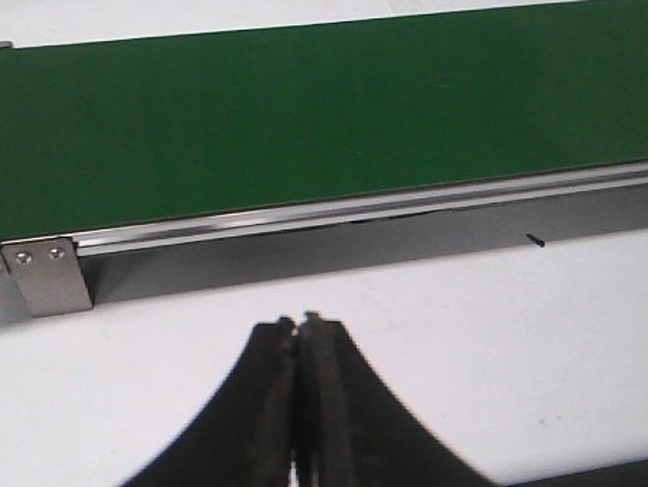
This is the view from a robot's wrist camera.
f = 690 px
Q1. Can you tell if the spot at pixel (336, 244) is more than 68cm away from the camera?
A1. No

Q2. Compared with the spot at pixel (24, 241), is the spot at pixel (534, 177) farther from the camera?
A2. Yes

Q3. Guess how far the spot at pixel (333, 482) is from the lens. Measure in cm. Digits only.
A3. 8

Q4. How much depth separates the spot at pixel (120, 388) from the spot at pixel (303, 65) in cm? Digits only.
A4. 6

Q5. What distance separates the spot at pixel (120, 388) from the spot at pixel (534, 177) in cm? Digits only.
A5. 25

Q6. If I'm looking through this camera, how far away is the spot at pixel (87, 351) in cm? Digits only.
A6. 38

